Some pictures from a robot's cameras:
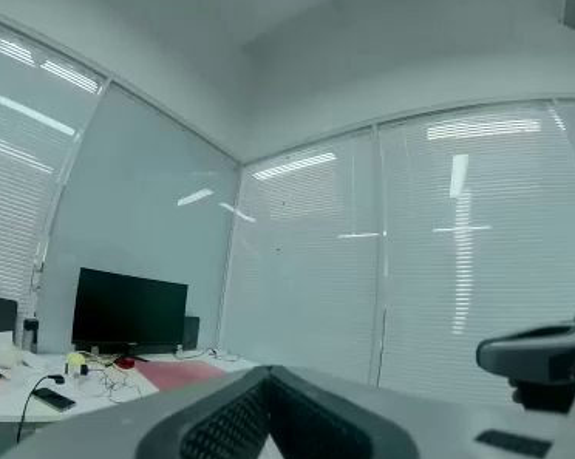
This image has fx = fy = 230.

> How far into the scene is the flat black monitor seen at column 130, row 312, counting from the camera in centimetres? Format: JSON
{"answer_cm": 99.1}
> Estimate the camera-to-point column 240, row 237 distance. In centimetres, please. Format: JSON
{"answer_cm": 183.7}
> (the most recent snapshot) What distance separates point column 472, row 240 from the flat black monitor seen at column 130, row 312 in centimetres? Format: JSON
{"answer_cm": 179.8}
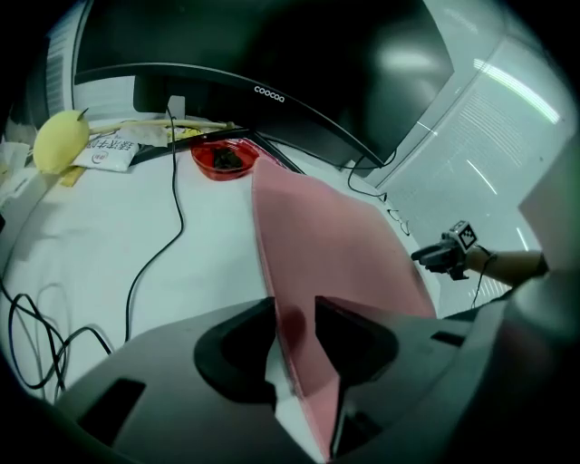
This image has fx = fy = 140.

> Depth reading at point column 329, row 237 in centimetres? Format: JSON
{"answer_cm": 16.8}
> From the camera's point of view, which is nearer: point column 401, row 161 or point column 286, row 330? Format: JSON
{"answer": "point column 286, row 330"}
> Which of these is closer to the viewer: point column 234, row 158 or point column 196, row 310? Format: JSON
{"answer": "point column 196, row 310"}
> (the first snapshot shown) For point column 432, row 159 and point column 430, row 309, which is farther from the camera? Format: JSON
{"answer": "point column 432, row 159"}
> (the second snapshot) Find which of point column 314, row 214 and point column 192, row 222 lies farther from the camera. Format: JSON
{"answer": "point column 314, row 214"}
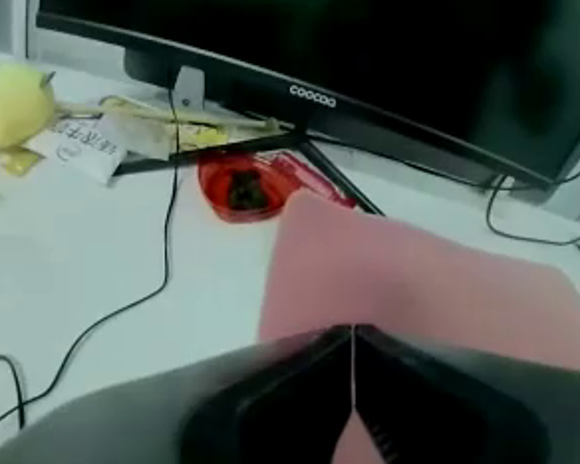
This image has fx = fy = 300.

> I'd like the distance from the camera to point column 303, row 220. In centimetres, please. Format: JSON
{"answer_cm": 29.0}
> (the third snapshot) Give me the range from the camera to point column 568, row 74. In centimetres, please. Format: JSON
{"answer_cm": 19.5}
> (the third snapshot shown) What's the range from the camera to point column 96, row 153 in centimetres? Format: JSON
{"answer_cm": 26.0}
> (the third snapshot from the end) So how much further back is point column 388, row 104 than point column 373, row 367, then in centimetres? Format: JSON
{"answer_cm": 43.2}
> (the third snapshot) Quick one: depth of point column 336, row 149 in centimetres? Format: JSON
{"answer_cm": 41.2}
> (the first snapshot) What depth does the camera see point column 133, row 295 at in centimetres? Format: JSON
{"answer_cm": 102.2}
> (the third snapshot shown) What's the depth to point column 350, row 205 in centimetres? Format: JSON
{"answer_cm": 32.2}
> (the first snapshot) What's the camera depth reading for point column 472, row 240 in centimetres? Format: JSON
{"answer_cm": 105.9}
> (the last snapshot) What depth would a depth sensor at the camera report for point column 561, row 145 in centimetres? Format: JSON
{"answer_cm": 24.7}
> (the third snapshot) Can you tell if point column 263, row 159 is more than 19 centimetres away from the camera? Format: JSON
{"answer": true}
